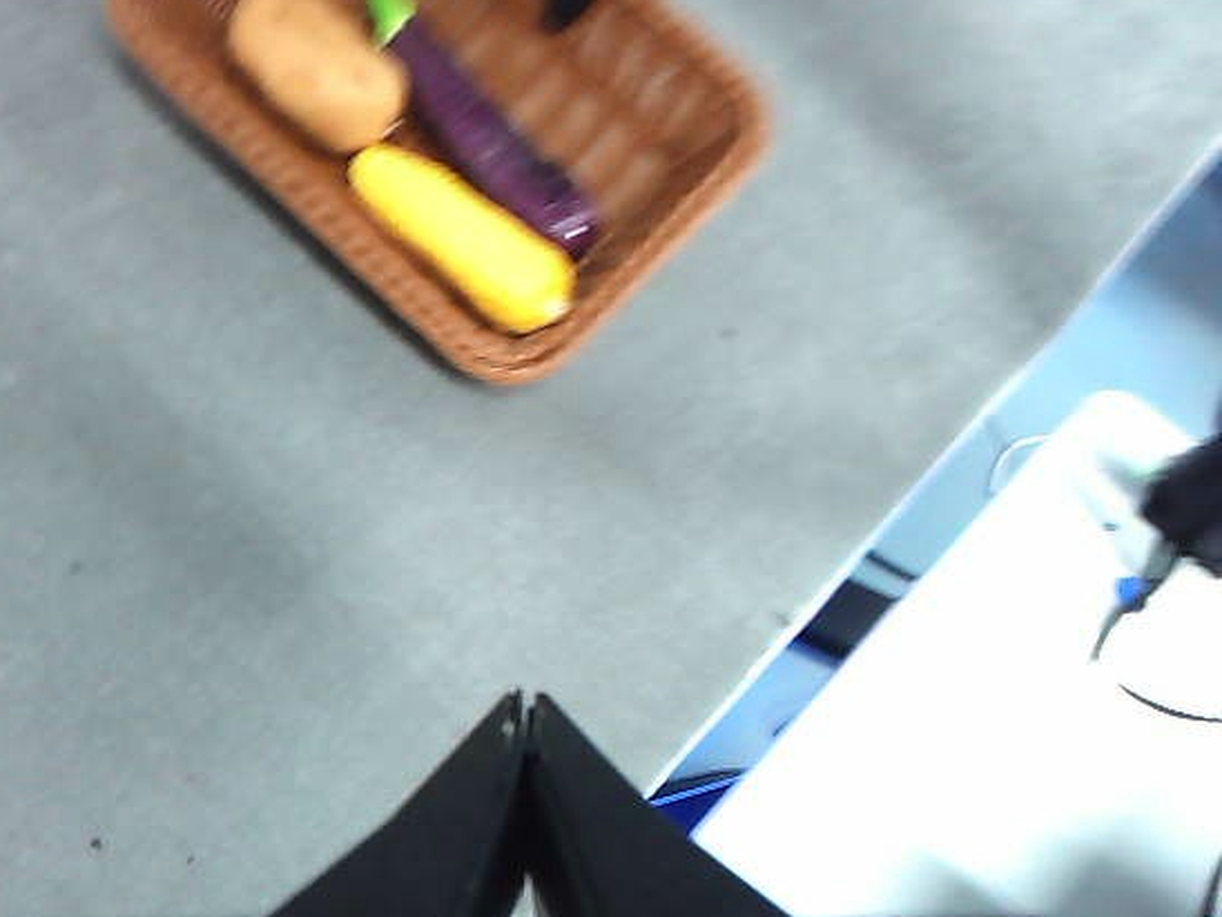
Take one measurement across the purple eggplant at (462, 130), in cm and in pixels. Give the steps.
Physical span ≈ 3.4 cm
Edge pixels: (443, 148), (493, 104)
Span in pixels = √((493 − 443)² + (148 − 104)²) = 67 px
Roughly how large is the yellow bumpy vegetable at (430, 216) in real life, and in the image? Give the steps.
Physical span ≈ 13.8 cm
Edge pixels: (353, 161), (566, 313)
Span in pixels = √((566 − 353)² + (313 − 161)²) = 262 px
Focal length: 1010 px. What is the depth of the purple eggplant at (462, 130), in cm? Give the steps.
Distance from the camera = focal length × physical span / span in pixels = 1010 × 3.4 / 67 = 51.3 cm
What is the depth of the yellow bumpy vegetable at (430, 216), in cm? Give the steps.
Distance from the camera = focal length × physical span / span in pixels = 1010 × 13.8 / 262 = 53.2 cm
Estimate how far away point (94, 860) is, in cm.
41.3
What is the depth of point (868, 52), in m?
0.644
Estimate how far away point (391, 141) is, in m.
0.545
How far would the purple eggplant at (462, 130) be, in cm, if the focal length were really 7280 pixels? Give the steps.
Distance from the camera = focal length × physical span / span in pixels = 7280 × 3.4 / 67 = 369.4 cm
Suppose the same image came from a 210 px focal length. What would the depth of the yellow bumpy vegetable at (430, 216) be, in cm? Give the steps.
Distance from the camera = focal length × physical span / span in pixels = 210 × 13.8 / 262 = 11.1 cm
